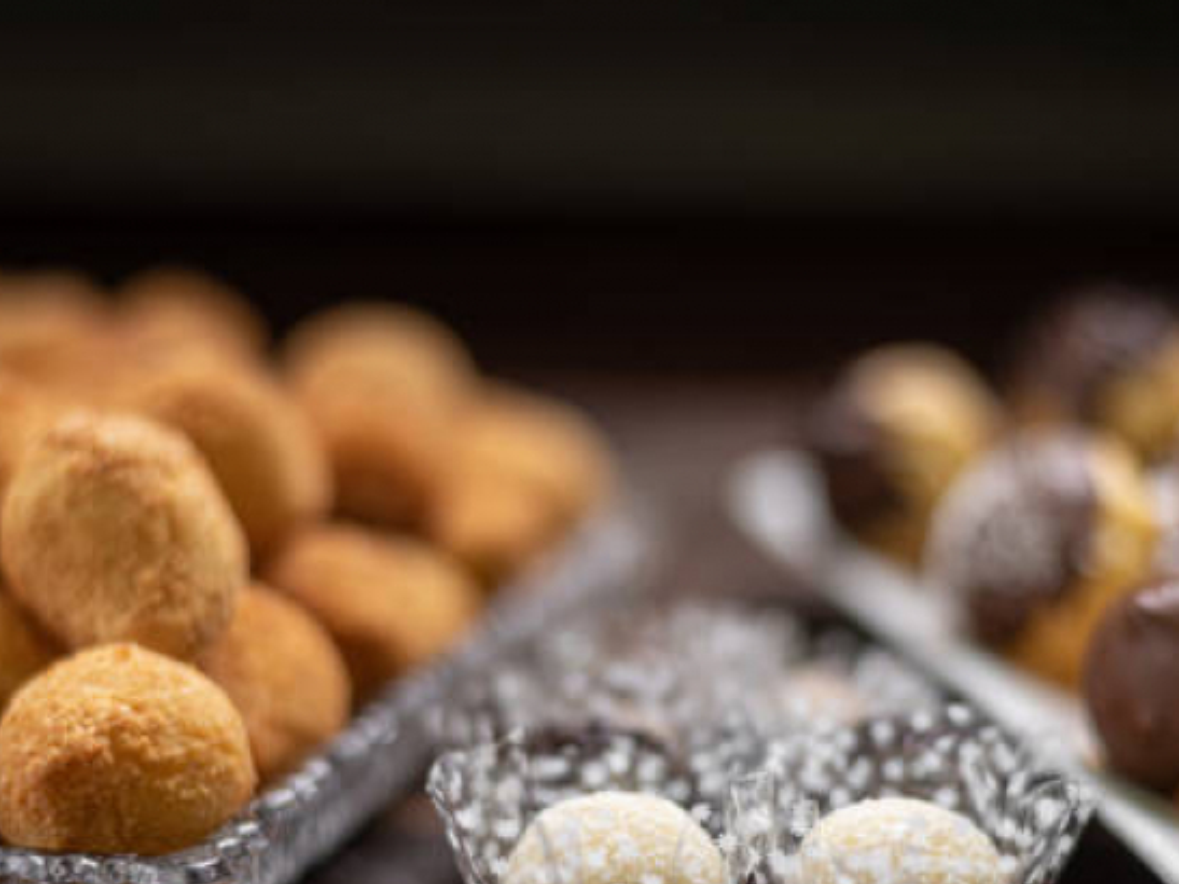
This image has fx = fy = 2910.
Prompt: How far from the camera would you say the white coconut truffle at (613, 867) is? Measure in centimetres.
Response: around 36.8 centimetres

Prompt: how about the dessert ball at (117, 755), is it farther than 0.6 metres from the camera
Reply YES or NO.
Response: NO

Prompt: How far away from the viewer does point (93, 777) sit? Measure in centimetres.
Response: around 37.4 centimetres

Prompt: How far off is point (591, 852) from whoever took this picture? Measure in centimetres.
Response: around 36.9 centimetres

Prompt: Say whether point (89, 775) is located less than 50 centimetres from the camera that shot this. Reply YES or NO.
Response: YES

